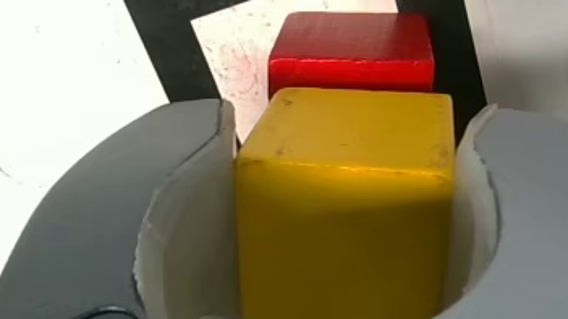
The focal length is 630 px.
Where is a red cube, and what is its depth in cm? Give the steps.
Location: (329, 51)
Edge pixels: (270, 55), (430, 50)
Size in pixels = sqrt((430 - 270)^2 + (55 - 50)^2) = 160 px
Actual size: about 4.0 cm
Distance = focal length * actual size / size in pixels = 630 * 4.0 / 160 = 15.8 cm
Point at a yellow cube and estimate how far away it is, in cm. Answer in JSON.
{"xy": [343, 172], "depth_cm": 11.5}
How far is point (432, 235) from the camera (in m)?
0.114
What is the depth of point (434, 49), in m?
0.188
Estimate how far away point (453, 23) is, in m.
0.183
